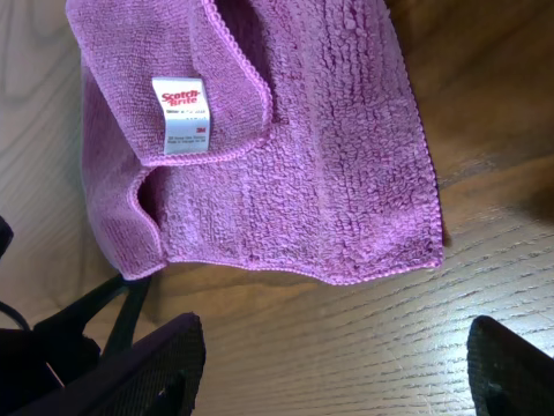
Suppose the image were accidentally flipped left-to-right. On which side of centre would the white tag at [180, 91] then be, left or right? right
Suppose the robot wants the white tag at [180, 91] to leave its view as fast as possible. Should it rotate the camera right or left? right
